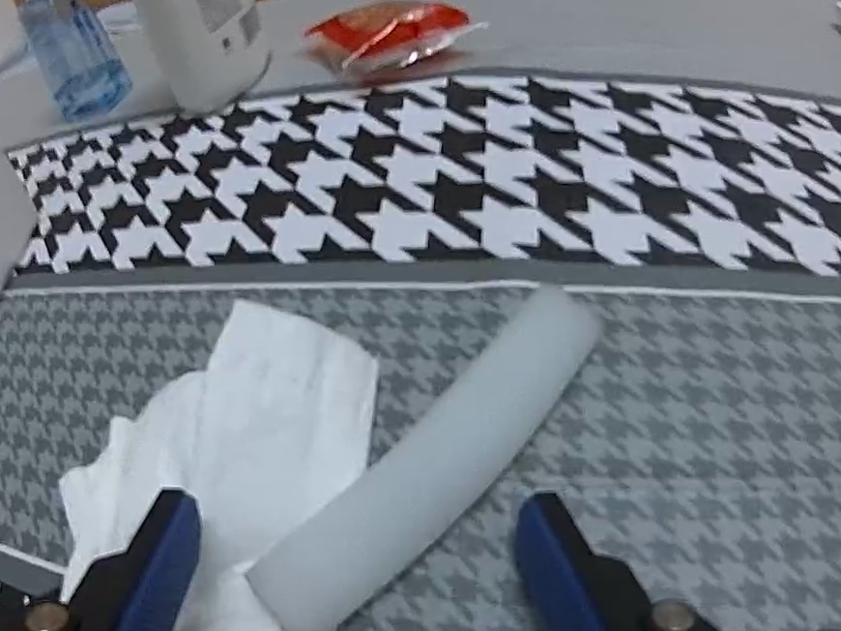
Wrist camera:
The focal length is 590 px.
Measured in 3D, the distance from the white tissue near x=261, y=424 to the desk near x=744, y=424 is 12.6 centimeters.
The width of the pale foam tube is 2.3 centimeters.
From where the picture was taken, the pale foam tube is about 13.1 centimeters away.
